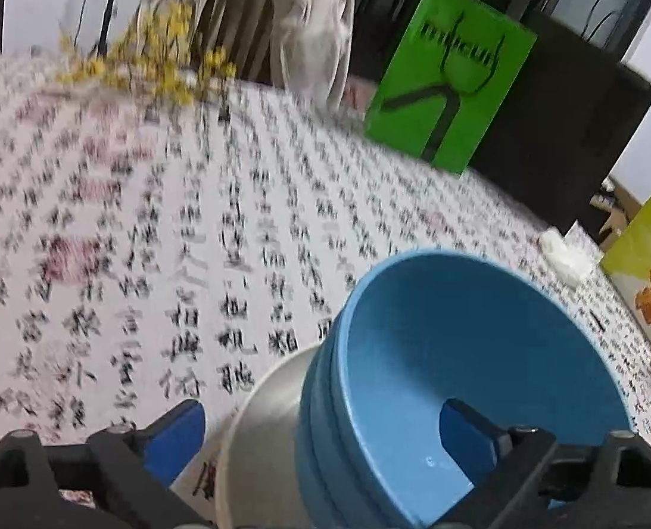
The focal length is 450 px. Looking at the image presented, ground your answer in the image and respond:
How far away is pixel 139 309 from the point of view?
0.930 feet

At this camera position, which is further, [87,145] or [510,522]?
[87,145]

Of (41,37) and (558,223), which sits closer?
(558,223)

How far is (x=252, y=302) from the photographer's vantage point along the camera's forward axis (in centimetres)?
32.8

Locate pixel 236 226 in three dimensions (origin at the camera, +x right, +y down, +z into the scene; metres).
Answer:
(-0.079, -0.035, 0.394)

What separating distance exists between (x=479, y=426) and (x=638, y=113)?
28.73 inches

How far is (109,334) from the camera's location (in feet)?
0.848

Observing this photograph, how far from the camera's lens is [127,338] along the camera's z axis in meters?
0.262

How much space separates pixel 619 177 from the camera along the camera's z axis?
2658 millimetres

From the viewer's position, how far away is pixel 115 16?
4.687ft

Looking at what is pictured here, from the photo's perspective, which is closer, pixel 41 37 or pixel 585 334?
pixel 585 334

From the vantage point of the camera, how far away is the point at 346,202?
501 millimetres

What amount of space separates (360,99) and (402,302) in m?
3.459

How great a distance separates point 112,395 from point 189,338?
0.068m

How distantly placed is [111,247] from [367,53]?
3.047 meters

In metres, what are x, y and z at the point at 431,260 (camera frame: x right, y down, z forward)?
(0.047, -0.002, 0.194)

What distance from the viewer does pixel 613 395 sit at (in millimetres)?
167

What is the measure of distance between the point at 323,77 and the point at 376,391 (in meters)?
1.221

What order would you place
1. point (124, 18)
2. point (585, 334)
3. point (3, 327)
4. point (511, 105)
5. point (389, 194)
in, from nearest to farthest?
point (585, 334) → point (3, 327) → point (389, 194) → point (511, 105) → point (124, 18)

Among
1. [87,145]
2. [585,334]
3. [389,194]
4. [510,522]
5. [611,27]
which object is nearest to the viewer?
[510,522]

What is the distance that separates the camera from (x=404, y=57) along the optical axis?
612 mm

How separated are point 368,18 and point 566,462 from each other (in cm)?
300.0

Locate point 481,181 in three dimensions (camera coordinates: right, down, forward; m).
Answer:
(0.281, -0.153, 0.763)
